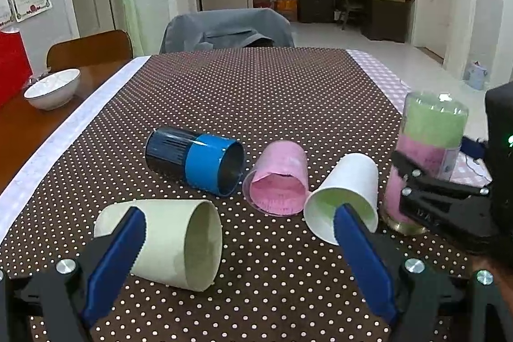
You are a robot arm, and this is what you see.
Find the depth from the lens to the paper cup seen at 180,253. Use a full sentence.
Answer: In camera coordinates, the paper cup seen at 180,253 has a depth of 7.1in.
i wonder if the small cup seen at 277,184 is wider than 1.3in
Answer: Yep
